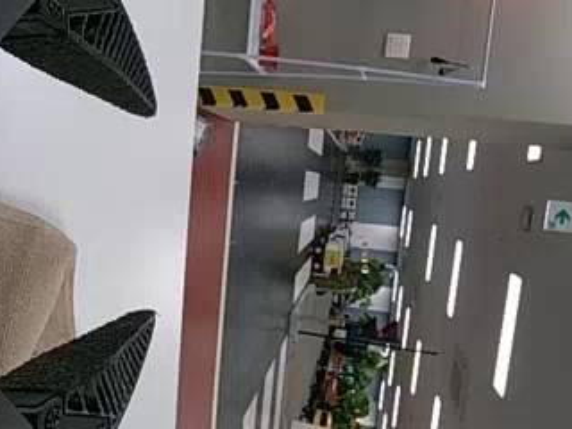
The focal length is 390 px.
Could you estimate how far point 386,124 is from the camera in feet? Tell me briefly.
7.7 ft.

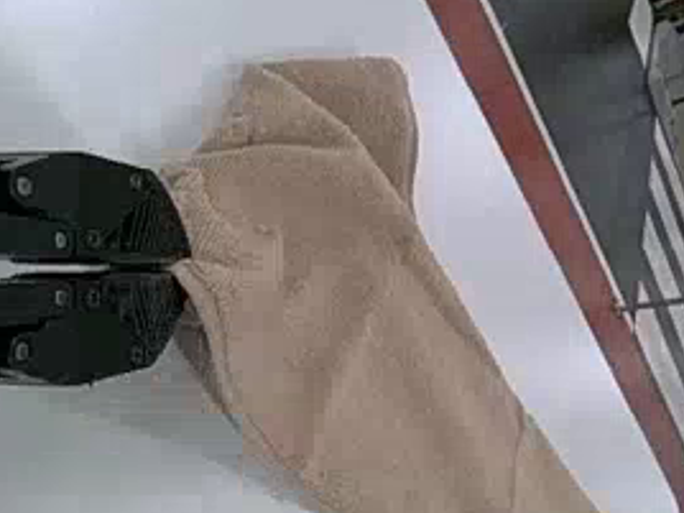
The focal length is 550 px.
Could you estimate how far point 14,21 is from the camera in feet? Tell me briefly.
0.8 ft.

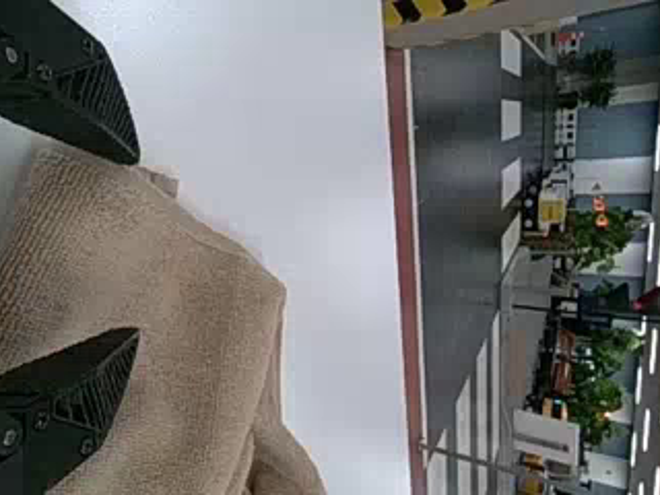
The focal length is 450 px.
Could you estimate how far point 415,471 is from the camera in feet? Tell me briefly.
11.0 ft.

